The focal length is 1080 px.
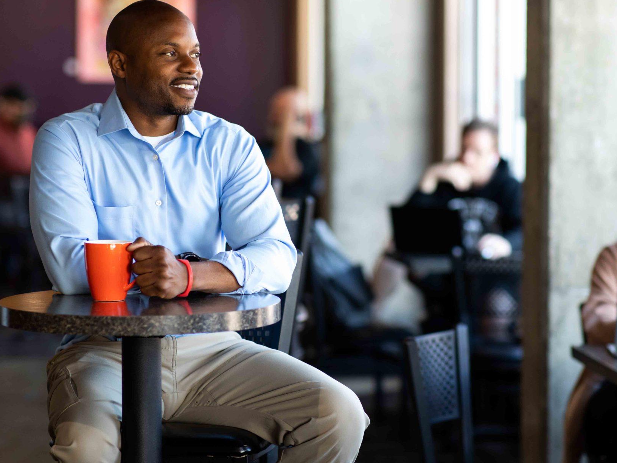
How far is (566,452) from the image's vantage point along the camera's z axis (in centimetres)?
302

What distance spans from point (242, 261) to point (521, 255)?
7.32 feet

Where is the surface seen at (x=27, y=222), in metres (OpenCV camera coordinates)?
(-2.30, -0.08, 8.95)

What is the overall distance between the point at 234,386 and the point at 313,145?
5.04 m

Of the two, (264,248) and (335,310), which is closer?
(264,248)

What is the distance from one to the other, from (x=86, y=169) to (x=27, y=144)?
847 cm

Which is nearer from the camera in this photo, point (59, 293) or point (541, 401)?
point (59, 293)

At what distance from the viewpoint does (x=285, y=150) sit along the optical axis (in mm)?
6726

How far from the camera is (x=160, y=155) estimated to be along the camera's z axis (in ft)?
7.75

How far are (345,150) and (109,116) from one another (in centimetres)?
445

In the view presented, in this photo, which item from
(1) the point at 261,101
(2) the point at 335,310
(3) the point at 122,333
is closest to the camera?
(3) the point at 122,333

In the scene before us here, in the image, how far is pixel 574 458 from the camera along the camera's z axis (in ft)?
9.87

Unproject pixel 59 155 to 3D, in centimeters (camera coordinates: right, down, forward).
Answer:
(-52, -16, 228)

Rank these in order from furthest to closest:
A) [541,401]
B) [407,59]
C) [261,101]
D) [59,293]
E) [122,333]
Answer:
[261,101], [407,59], [541,401], [59,293], [122,333]

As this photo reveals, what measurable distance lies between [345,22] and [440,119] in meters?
0.85

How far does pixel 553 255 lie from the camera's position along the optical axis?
3.23 metres

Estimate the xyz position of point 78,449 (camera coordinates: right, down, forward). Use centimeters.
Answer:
(-43, 41, 204)

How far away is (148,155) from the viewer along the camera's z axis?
2362mm

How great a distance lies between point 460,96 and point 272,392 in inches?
186

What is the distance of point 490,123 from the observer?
5.28m

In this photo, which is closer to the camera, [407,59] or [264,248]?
[264,248]

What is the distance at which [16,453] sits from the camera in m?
4.43

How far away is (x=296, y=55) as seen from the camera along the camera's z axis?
479 inches
